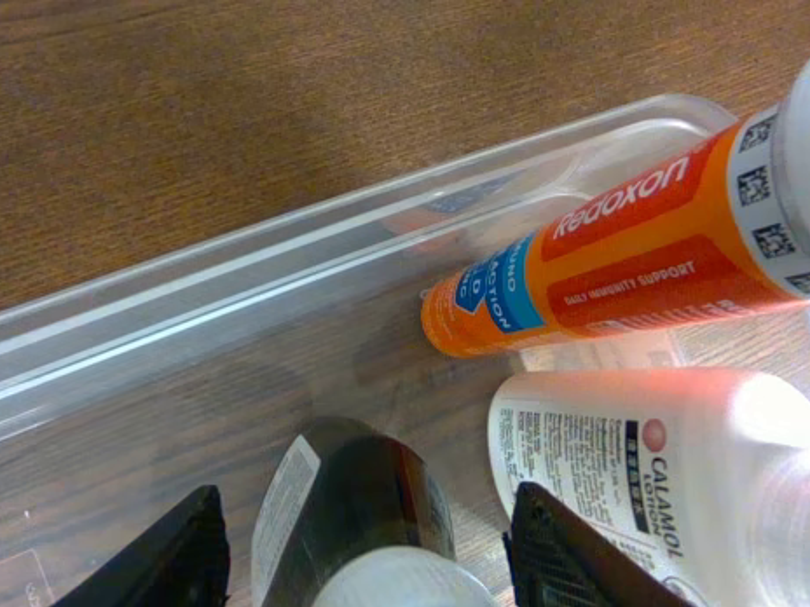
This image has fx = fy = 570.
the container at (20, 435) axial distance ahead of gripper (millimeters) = 61
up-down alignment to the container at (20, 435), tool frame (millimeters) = down: 32
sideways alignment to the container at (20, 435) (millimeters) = left: 103
